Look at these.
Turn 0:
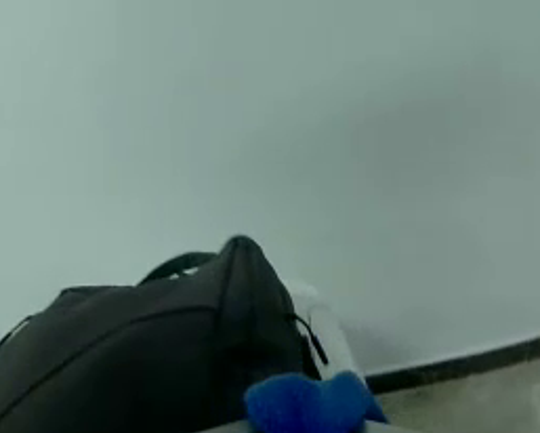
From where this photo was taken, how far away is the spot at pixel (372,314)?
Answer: Around 28.0 inches.
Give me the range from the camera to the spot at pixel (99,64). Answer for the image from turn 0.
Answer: That's 25.1 inches.
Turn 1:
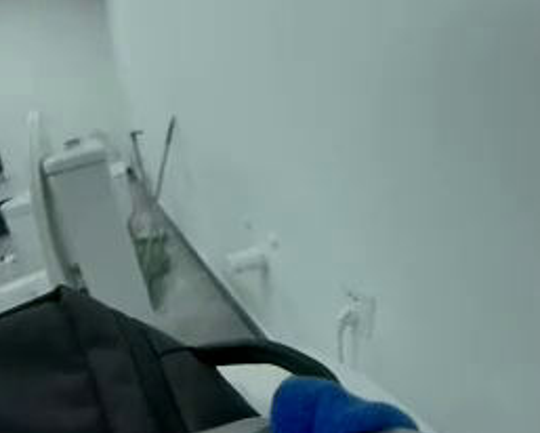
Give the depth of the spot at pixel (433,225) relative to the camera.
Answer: Close to 13.1 inches.
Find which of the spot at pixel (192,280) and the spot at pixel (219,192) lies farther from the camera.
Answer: The spot at pixel (192,280) is the farther one.
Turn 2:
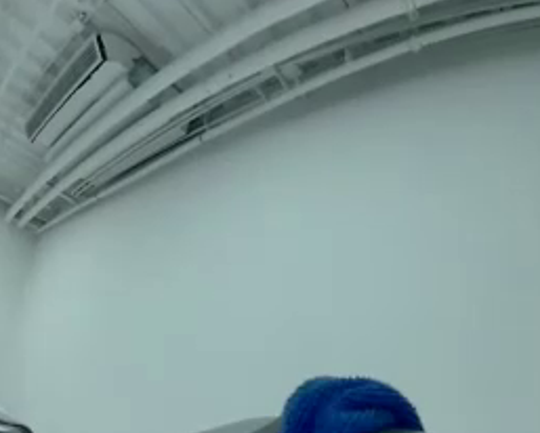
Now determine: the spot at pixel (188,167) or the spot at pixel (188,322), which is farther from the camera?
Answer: Farther: the spot at pixel (188,167)
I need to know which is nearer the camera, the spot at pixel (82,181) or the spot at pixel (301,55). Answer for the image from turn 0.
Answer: The spot at pixel (301,55) is nearer.
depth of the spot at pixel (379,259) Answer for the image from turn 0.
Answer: Approximately 26.0 inches.
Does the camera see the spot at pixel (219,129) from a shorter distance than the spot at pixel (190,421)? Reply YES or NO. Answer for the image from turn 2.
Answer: NO
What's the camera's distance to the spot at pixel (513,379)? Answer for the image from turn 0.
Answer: The depth is 24.3 inches.
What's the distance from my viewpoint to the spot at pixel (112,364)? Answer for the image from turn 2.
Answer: It's 59.4 inches away.
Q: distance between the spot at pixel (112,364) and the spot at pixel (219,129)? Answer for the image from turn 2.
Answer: Estimated: 54.2 inches.
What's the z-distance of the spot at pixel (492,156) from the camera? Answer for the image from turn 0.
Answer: That's 21.4 inches.
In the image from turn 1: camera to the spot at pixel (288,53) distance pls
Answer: The spot at pixel (288,53) sits about 19.7 inches away.
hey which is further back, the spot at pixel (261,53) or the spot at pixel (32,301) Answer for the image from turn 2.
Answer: The spot at pixel (32,301) is farther.
